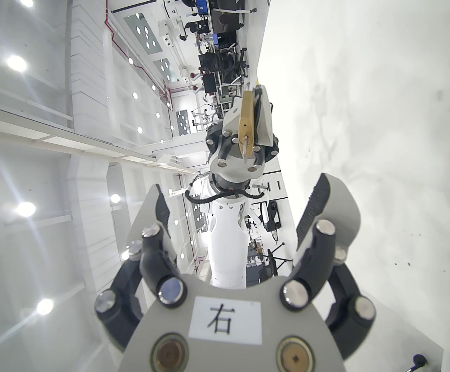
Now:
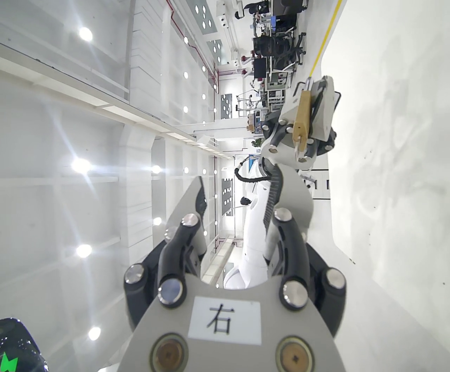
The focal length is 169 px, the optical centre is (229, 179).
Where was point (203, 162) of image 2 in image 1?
[167, 182]
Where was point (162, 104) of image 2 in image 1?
[114, 127]
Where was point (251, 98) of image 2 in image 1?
[207, 112]
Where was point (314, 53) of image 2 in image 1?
[255, 65]
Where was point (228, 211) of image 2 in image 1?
[203, 227]
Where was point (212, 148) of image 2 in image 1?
[174, 166]
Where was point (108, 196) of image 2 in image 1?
[63, 238]
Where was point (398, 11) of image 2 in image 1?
[310, 20]
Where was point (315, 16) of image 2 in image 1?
[252, 31]
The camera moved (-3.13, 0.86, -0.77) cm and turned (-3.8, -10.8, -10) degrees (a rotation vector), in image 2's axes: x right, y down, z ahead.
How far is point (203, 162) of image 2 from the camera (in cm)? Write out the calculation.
Match in image 1: (167, 182)
Lens distortion: small
Without the rotation = (167, 182) rotated by (3.8, 10.8, 10) degrees = (202, 163)
Shift in x = 202 − 203 = -1 px, too small to triangulate
Estimated depth ≈ 619.3 cm
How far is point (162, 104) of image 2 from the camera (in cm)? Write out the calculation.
Match in image 1: (114, 127)
Lens distortion: too large to triangulate
Estimated depth ≈ 405.3 cm
